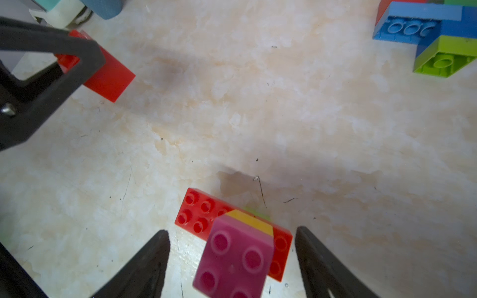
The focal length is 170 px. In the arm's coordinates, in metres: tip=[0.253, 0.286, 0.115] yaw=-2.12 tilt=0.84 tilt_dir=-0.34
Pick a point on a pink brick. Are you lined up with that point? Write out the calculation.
Pink brick: at (235, 260)
Where the gripper would land if lowered straight down: (233, 238)
Gap right in the image ≈ 0.004 m
Gap up in the image ≈ -0.007 m
Image right, in the arm's axes = (cos(yaw), sin(yaw)) = (cos(-2.12), sin(-2.12)) = (-0.522, -0.853)
Image up, in the arm's axes = (-sin(yaw), cos(yaw)) = (0.853, -0.522)
Move = gap right × image right + gap up × image up = 0.004 × (-0.522, -0.853) + (-0.007) × (0.853, -0.522) = (-0.008, 0.000) m
Goal = tip + move = (0.253, 0.286) + (-0.008, 0.000) = (0.245, 0.286) m
Distance to move = √((-0.008)² + 0.000²) = 0.008 m
Lined up (within 0.02 m)? 0.008 < 0.02, so yes
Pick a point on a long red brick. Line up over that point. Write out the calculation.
Long red brick: at (204, 214)
Where the gripper would land if lowered straight down: (233, 238)
Gap right in the image ≈ -0.035 m
Gap up in the image ≈ 0.010 m
Image right, in the arm's axes = (cos(yaw), sin(yaw)) = (cos(-2.12), sin(-2.12)) = (-0.522, -0.853)
Image up, in the arm's axes = (-sin(yaw), cos(yaw)) = (0.853, -0.522)
Move = gap right × image right + gap up × image up = -0.035 × (-0.522, -0.853) + 0.010 × (0.853, -0.522) = (0.027, 0.025) m
Goal = tip + move = (0.253, 0.286) + (0.027, 0.025) = (0.280, 0.311) m
Distance to move = √(0.027² + 0.025²) = 0.037 m
Lined up before moving (within 0.02 m)? 0.037 ≥ 0.02, so no
